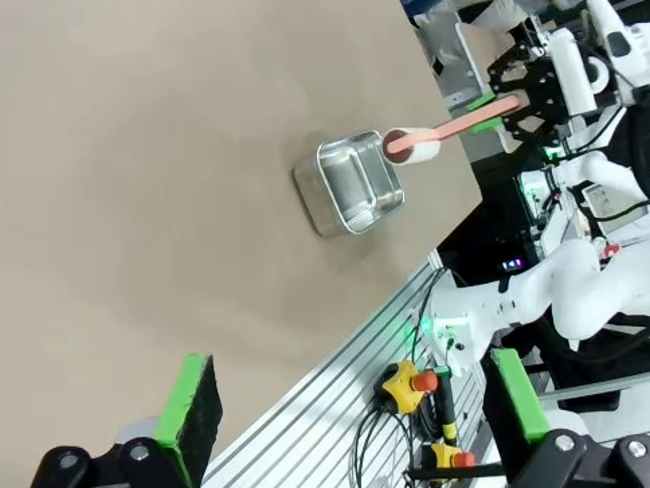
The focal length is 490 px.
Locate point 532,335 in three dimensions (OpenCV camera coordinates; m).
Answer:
(1.146, 0.514, 2.508)

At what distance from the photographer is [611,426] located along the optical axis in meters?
2.53

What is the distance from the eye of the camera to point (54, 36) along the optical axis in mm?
404

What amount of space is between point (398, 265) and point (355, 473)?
38.0cm

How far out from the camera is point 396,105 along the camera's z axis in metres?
0.93

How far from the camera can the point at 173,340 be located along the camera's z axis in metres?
0.45

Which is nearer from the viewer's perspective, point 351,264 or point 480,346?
point 351,264

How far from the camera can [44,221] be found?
1.222 feet

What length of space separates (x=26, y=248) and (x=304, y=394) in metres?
0.52

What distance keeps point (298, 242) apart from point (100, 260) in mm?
271

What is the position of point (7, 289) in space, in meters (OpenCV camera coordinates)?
(-0.256, 0.038, 0.334)

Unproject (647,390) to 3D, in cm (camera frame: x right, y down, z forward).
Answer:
(209.5, 97.8, 259.5)

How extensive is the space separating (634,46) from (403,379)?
68.8 cm

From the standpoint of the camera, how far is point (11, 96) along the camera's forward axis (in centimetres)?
36.2

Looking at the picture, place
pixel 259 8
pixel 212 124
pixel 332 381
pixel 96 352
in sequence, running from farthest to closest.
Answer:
1. pixel 332 381
2. pixel 259 8
3. pixel 212 124
4. pixel 96 352

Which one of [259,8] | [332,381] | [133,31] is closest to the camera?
[133,31]

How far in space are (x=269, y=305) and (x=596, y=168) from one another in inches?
68.20

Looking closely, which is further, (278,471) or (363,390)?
(363,390)

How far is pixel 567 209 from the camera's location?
8.137 ft

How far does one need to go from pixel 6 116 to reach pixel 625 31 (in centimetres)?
60.4

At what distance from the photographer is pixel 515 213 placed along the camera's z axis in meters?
2.07

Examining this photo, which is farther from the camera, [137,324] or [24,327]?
[137,324]

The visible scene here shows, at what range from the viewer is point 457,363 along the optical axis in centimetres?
113.1
